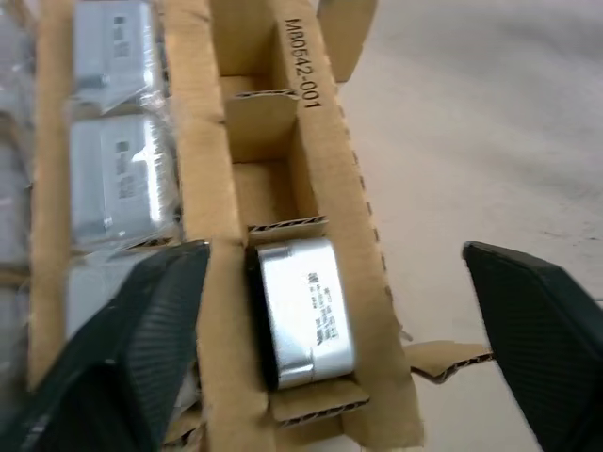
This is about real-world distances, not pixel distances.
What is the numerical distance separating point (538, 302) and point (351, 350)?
0.156ft

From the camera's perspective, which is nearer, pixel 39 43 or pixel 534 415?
pixel 534 415

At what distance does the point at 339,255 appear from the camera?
0.12m

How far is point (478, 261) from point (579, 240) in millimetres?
135

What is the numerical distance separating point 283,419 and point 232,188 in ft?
0.22

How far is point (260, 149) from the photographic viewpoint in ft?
0.48

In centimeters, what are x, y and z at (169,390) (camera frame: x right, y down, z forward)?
(-2.7, 3.4, 7.6)

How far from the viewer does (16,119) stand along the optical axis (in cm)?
11.1

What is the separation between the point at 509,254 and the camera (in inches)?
3.23

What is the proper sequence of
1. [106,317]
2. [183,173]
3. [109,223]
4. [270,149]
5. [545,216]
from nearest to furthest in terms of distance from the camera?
[106,317] → [109,223] → [183,173] → [270,149] → [545,216]

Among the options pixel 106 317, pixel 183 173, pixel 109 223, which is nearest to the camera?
pixel 106 317

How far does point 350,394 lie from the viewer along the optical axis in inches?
3.81

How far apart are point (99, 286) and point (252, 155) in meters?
0.08

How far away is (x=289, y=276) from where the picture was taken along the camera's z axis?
102 mm

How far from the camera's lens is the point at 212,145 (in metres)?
0.12

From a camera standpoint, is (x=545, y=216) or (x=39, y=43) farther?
(x=545, y=216)

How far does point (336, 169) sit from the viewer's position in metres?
0.12

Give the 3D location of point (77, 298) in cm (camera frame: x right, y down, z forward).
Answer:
(-5.5, 1.7, 9.0)

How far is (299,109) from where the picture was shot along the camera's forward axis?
132 millimetres

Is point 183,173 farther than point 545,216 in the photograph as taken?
No

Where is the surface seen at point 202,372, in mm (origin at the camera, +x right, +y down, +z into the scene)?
(-27, 39, 101)

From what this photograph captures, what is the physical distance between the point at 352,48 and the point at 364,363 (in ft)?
0.46

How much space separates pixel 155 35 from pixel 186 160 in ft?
0.15
